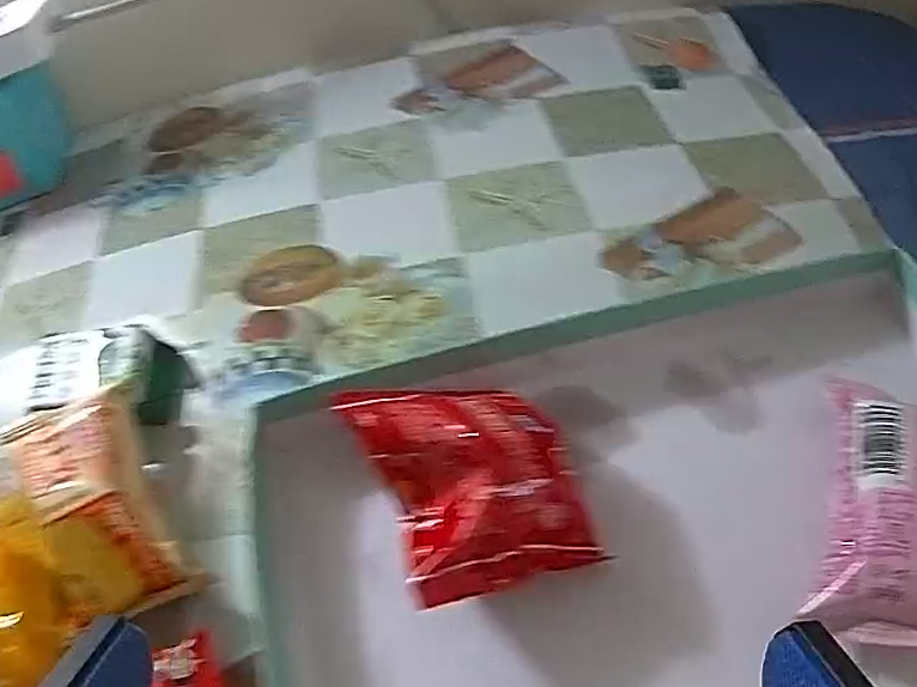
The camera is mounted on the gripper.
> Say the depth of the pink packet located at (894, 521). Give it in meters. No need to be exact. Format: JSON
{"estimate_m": 0.21}
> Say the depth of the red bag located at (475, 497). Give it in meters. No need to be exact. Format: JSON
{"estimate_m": 0.23}
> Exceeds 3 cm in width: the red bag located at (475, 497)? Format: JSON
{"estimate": true}
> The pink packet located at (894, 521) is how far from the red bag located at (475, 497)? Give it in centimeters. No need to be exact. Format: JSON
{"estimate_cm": 14}
